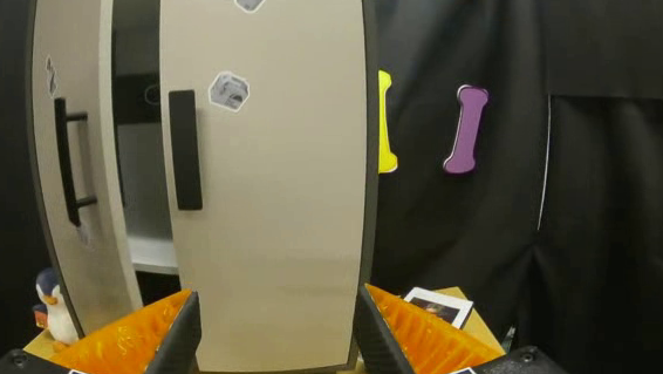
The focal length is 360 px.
Question: How far does the surface at <280, 244> lie from the point of view of this shot? Report lengths in centimetres. Just the number.
Answer: 41.8

Question: nearer the camera? the surface at <13, 85> or the surface at <400, 231>
Answer: surface at <13, 85>

Question: The surface at <477, 239> or the picture card at <439, 306>, which one's closer?
Answer: picture card at <439, 306>

Question: Depth estimate for the surface at <388, 219>, please. Report lengths in centimetres. Just the number.
Answer: 108.2

Question: Along the viewing direction, how far away is the surface at <471, 225>? Report lengths in centimetres. Just the number.
Answer: 112.7

Question: From this vantage point, how far off is the surface at <0, 63>? Report lengths in centimetres. Just the number.
Answer: 49.9

